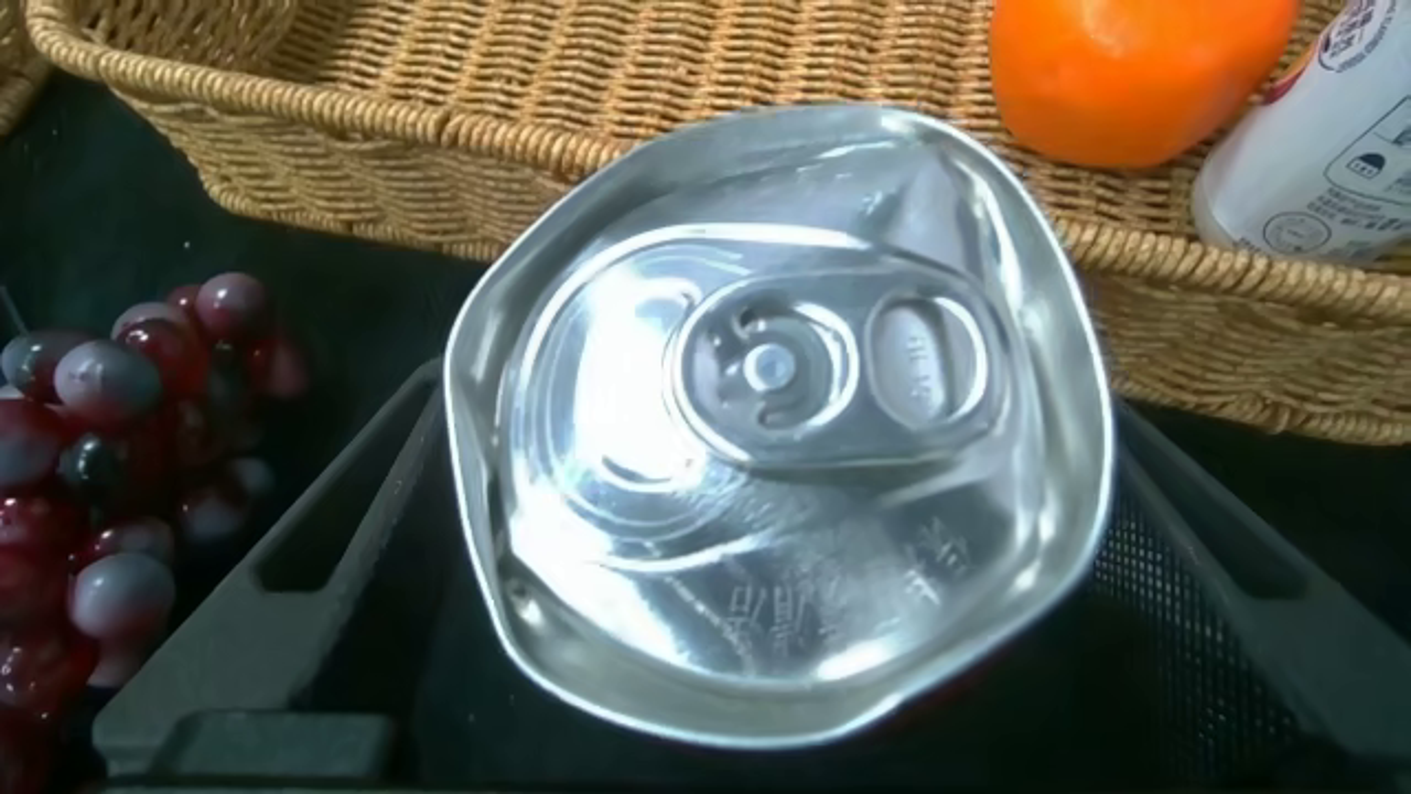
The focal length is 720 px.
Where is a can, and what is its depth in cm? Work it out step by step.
Location: (781, 404)
Edge pixels: (464, 518), (1093, 338)
Apparent size = sqrt((1093 - 464)**2 + (518 - 338)**2) = 654 px
Real size ~ 8.2 cm
Distance = focal length * real size / apparent size = 720 * 8.2 / 654 = 9.0 cm
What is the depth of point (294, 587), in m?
0.08
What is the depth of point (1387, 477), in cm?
18.6
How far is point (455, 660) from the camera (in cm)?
19.0
